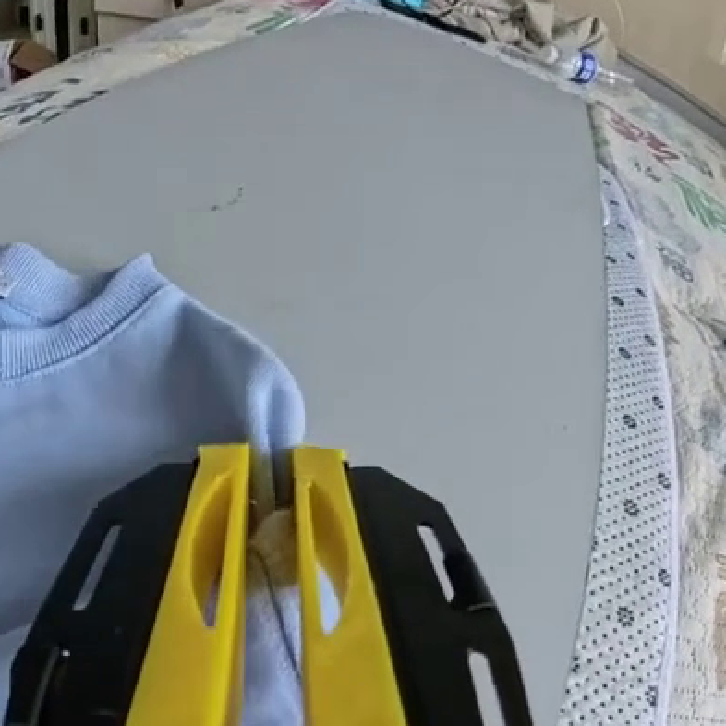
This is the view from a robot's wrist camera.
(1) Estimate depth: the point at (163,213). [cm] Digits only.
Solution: 35.6
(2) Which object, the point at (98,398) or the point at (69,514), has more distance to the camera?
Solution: point at (98,398)
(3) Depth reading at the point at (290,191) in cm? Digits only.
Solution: 41.8
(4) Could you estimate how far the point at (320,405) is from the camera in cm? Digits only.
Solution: 28.1
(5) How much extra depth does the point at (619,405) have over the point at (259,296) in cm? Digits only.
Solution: 5.0
